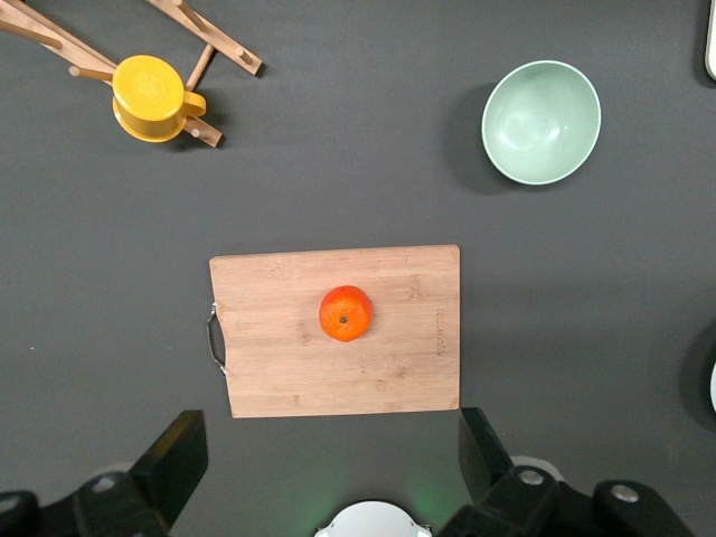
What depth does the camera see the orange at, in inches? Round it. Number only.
21
